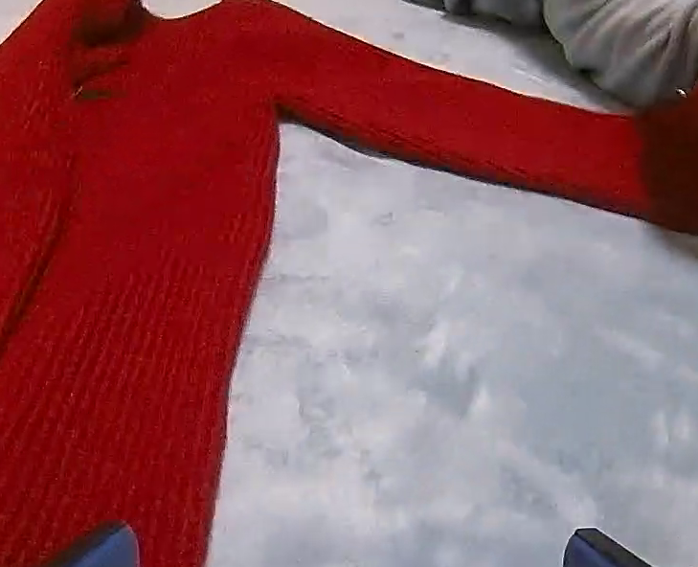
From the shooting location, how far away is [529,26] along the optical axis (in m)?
0.757

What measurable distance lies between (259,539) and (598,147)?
1.186 ft

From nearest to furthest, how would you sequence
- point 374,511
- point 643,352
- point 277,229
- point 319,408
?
point 374,511 → point 319,408 → point 643,352 → point 277,229

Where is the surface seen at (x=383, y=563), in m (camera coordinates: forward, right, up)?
(0.234, 0.012, -0.096)

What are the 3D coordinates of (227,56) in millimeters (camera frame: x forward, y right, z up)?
(527, -92, 175)

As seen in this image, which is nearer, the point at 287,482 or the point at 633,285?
the point at 287,482

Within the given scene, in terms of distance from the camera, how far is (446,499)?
259 millimetres

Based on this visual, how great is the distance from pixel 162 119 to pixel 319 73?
131 mm

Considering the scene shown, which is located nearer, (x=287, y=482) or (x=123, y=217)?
(x=287, y=482)

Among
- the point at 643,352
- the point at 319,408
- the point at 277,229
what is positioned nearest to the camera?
the point at 319,408

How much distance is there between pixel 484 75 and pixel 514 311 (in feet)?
1.126

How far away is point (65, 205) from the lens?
0.354 metres

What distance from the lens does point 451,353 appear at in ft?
1.062

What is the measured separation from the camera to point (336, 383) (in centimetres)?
30.2

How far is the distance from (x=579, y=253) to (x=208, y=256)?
0.685 feet

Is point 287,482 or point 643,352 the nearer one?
point 287,482

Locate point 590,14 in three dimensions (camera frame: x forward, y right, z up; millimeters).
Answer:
(576, 209, 240)

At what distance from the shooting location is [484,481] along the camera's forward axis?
10.51 inches

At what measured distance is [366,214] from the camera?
410 mm

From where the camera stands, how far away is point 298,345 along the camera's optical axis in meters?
0.318

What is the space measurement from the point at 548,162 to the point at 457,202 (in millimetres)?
76

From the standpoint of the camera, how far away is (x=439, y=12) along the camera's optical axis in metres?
0.775

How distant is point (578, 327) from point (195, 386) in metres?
0.190
